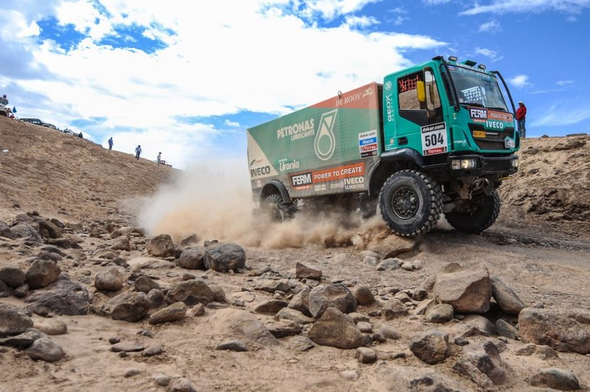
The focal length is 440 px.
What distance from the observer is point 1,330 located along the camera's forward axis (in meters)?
3.03

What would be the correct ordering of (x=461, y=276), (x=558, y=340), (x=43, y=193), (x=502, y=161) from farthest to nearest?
(x=43, y=193) > (x=502, y=161) > (x=461, y=276) > (x=558, y=340)

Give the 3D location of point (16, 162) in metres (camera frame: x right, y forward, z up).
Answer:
(-13.85, 21.37, 1.69)

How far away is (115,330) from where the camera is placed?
3.71 metres

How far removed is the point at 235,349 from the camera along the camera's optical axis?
345cm

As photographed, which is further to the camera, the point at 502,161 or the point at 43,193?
the point at 43,193

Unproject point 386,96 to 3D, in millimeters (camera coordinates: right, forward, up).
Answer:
(1882, 9088, 2047)

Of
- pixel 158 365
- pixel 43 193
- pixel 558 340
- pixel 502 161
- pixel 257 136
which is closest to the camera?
pixel 158 365

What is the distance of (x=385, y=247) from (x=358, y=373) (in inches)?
226

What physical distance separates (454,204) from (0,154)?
22266 mm

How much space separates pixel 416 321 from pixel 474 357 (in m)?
1.16

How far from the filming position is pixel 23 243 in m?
6.41

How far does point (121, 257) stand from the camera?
24.8 feet

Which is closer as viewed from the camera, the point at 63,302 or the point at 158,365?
the point at 158,365

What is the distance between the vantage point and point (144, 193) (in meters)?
25.7

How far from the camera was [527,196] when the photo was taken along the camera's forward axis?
1389 centimetres

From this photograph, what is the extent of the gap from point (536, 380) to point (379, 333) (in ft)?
4.07

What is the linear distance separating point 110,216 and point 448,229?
45.2 feet

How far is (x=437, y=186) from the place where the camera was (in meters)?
8.33

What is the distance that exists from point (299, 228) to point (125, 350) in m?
7.72

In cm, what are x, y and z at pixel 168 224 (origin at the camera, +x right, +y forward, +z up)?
(-424, 1449, -96)

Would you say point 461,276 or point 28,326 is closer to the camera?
point 28,326

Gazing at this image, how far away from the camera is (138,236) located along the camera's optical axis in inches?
448
